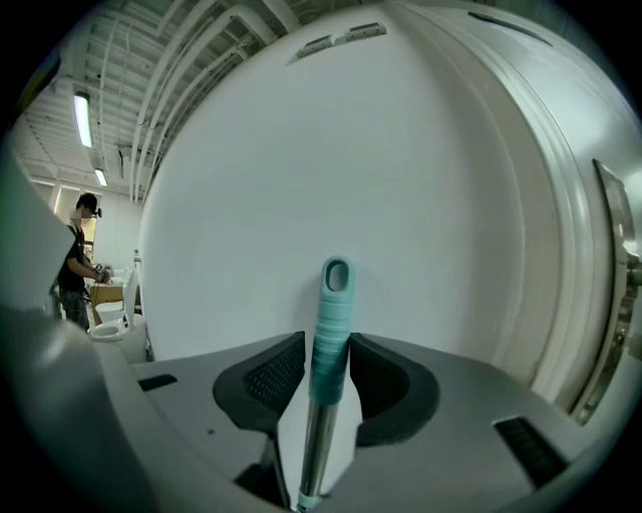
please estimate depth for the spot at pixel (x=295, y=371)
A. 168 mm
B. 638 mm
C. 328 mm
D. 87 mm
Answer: D
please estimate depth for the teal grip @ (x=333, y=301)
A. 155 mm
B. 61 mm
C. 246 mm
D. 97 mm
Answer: D
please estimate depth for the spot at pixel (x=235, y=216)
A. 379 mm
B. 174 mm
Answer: B
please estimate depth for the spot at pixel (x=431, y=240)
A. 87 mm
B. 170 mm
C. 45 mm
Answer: A
